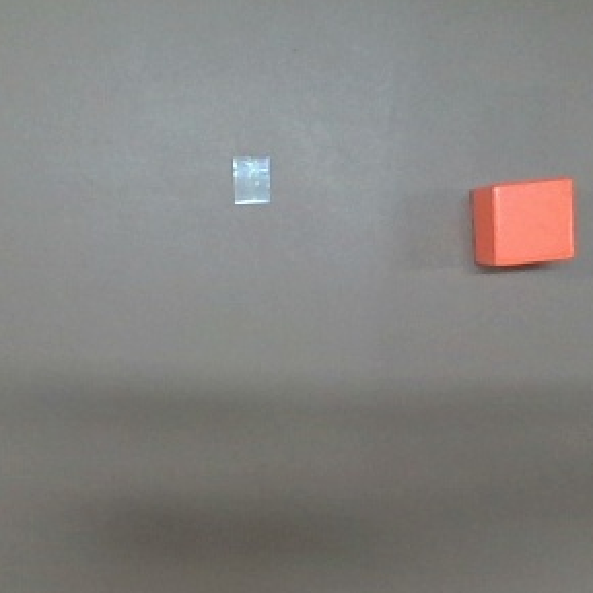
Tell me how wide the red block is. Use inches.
The red block: about 2.3 inches.

